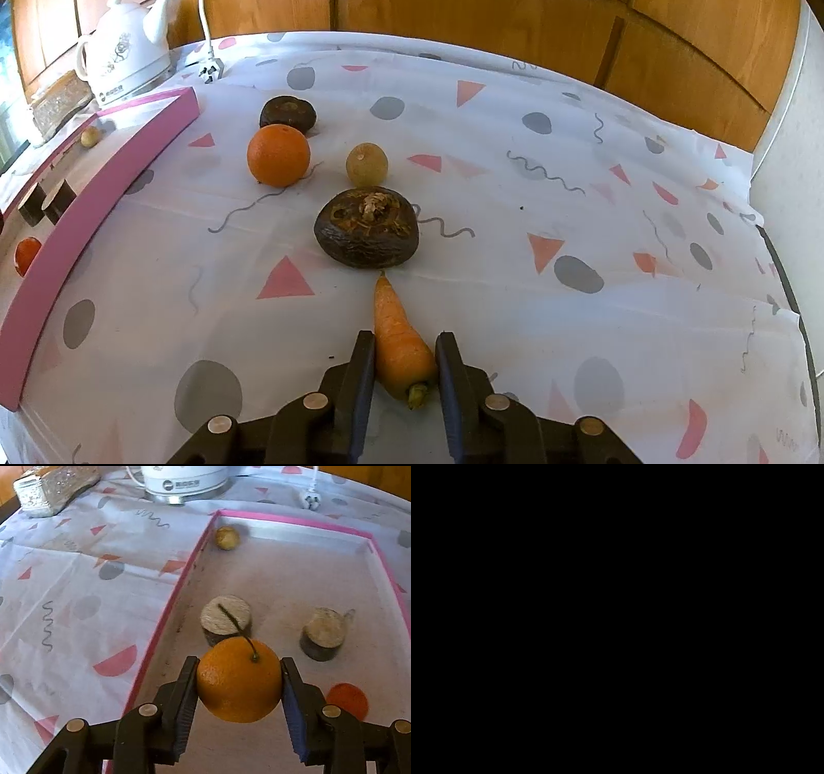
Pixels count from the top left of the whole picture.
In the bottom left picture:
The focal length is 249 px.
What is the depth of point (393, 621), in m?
0.187
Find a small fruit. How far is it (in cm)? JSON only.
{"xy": [226, 536], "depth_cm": 24.7}
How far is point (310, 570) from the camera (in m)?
0.244
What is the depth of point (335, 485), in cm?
39.7
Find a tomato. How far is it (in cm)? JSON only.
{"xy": [346, 698], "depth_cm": 12.9}
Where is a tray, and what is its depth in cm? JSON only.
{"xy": [407, 622], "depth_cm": 16.7}
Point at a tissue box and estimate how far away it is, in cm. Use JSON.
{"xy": [57, 480], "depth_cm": 33.5}
